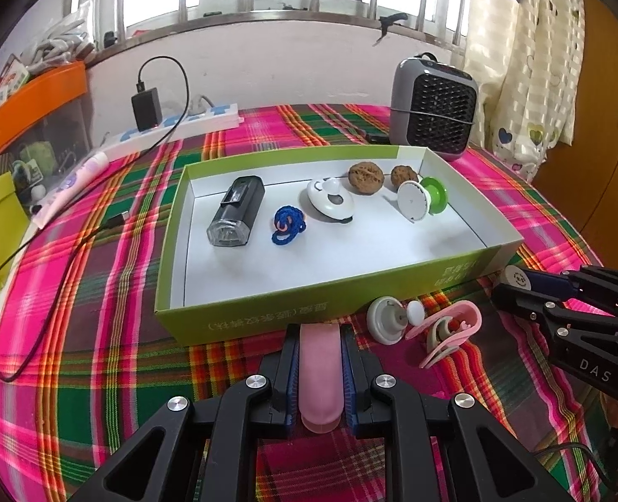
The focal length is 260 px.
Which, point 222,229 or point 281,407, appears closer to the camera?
point 281,407

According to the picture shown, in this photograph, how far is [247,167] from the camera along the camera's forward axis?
209 mm

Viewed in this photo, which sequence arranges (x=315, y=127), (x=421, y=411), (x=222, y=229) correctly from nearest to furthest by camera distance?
1. (x=421, y=411)
2. (x=222, y=229)
3. (x=315, y=127)

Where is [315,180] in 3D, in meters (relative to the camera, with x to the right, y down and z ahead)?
(0.005, -0.055, 0.196)

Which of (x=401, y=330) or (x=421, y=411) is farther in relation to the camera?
(x=401, y=330)

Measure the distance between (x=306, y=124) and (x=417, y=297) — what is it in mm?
321

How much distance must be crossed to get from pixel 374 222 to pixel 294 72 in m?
0.460

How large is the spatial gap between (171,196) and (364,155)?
18.6 centimetres

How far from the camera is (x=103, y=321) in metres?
0.128

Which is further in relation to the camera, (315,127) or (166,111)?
(166,111)

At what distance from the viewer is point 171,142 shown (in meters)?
0.327

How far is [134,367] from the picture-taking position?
0.110 metres

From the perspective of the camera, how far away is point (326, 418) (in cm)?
8.6

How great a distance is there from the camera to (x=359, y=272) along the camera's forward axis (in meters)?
0.161

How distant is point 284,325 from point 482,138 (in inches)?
31.53

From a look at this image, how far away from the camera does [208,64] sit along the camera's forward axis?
39.7 cm

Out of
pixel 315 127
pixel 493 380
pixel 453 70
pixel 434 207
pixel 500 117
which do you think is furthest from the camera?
pixel 500 117

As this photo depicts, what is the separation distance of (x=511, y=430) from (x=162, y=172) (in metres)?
0.388

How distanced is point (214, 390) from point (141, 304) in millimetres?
77

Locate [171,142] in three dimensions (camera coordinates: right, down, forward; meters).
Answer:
(-0.210, -0.167, 0.329)

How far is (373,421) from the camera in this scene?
6.3 centimetres

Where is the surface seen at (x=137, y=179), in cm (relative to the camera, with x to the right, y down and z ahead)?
(-20.6, -8.9, 25.3)

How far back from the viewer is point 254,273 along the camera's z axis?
0.158m
